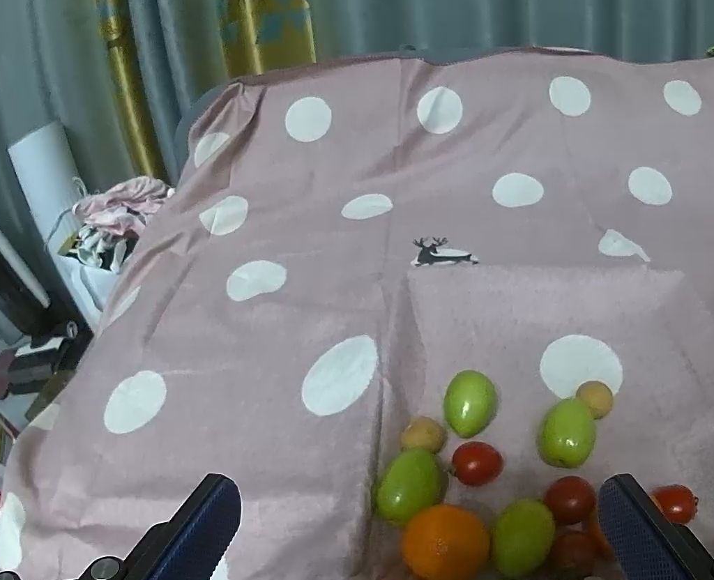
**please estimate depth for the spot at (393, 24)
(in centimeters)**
86.4

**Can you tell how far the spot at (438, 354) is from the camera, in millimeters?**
328

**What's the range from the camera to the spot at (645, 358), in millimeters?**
280

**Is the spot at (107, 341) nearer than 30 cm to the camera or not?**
No

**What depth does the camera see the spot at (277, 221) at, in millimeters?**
574

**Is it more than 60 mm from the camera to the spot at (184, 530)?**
Yes

